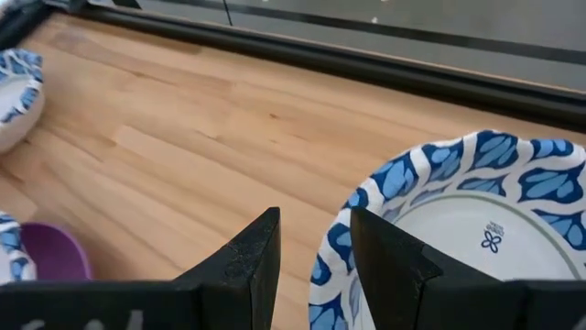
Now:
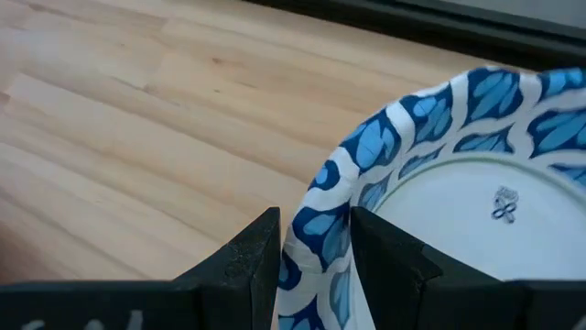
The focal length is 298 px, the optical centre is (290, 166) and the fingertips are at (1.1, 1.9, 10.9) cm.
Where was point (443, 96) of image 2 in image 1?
[456, 149]
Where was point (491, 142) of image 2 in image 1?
[488, 185]
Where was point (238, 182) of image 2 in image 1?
[288, 217]
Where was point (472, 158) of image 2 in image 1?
[470, 195]
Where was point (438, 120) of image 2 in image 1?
[449, 166]
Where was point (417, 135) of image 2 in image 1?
[431, 175]
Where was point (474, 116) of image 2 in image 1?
[478, 165]
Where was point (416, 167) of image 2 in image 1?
[425, 198]
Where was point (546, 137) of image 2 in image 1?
[532, 188]
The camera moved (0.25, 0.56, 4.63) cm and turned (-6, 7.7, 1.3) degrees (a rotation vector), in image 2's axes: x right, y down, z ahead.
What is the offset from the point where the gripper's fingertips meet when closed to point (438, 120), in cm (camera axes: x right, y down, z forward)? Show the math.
In image 1: (449, 166)
Lens distortion: small
Without the rotation = (449, 166) rotated by (6, -7.7, -1.3) degrees = (401, 133)
Shift in x = 401 - 438 = -37 px
Pixels from centre = 401 - 290 = 111 px
Depth = (focal length × move right - pixels from centre × move ahead) / shift = (298 × 0.25 - 111 × 4.63) / (-37) = (74.5 - 513.93) / (-37) = -439.43 / (-37) = 11.9 cm
Right of the camera = (x - centre x) × depth / focal length = (438 - 290) × 11.9 / 298 = 5.9 cm
Down from the camera = (y - centre y) × depth / focal length = (120 - 166) × 11.9 / 298 = -1.8 cm
From the fingertips = (right, down, depth) - fingertips = (5.9, -1.8, 11.9) - (1.1, 1.9, 10.9) = (4.8, -3.7, 1.0) cm
Would closing now pinch that exact spot? no
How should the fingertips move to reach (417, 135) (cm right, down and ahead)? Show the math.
In image 1: (431, 175)
Lens distortion: small
Without the rotation = (431, 175) rotated by (6, -7.7, -1.3) degrees = (385, 141)
Shift in x = 385 - 417 = -32 px
Pixels from centre = 385 - 290 = 95 px
Depth = (focal length × move right - pixels from centre × move ahead) / shift = (298 × 0.25 - 95 × 4.63) / (-32) = (74.5 - 439.85) / (-32) = -365.35 / (-32) = 11.4 cm
Right of the camera = (x - centre x) × depth / focal length = (417 - 290) × 11.4 / 298 = 4.9 cm
Down from the camera = (y - centre y) × depth / focal length = (135 - 166) × 11.4 / 298 = -1.2 cm
From the fingertips = (right, down, depth) - fingertips = (4.9, -1.2, 11.4) - (1.1, 1.9, 10.9) = (3.8, -3.1, 0.5) cm
Would closing now pinch that exact spot? no
